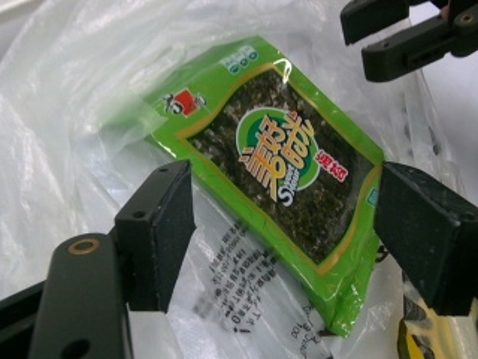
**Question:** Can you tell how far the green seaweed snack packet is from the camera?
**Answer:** 17.3 centimetres.

